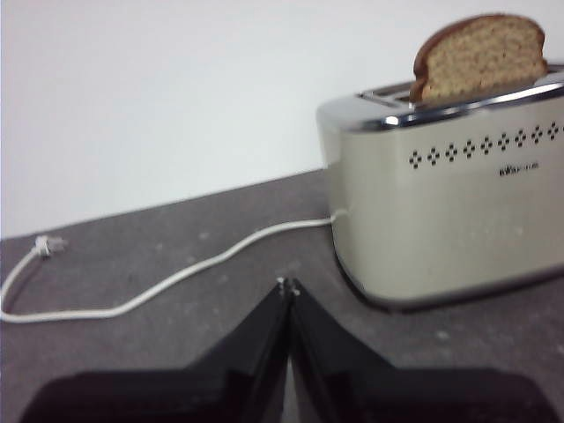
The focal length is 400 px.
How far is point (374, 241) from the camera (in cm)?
33.0
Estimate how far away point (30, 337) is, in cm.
43.0
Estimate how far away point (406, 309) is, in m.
0.362
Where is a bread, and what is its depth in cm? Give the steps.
Pixel: (486, 53)
Endpoints: (413, 70), (543, 41)
Size in pixels = √((543 - 413)² + (70 - 41)²) = 133 px
Real size ≈ 10.2 cm
Distance from the camera = focal length × real size / size in pixels = 400 × 10.2 / 133 = 30.7 cm
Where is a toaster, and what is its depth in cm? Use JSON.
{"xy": [447, 191], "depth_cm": 30.3}
